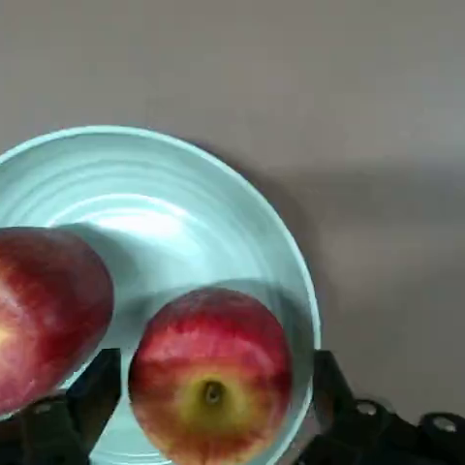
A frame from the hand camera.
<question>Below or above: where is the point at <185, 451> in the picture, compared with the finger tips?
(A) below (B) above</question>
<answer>(A) below</answer>
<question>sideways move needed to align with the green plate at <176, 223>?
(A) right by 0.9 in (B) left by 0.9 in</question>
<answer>(B) left by 0.9 in</answer>
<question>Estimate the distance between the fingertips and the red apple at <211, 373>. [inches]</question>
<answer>0.7 in.</answer>
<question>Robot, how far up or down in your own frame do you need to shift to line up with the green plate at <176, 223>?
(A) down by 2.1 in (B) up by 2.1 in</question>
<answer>(B) up by 2.1 in</answer>
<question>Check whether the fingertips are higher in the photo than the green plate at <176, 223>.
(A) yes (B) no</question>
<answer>(B) no</answer>
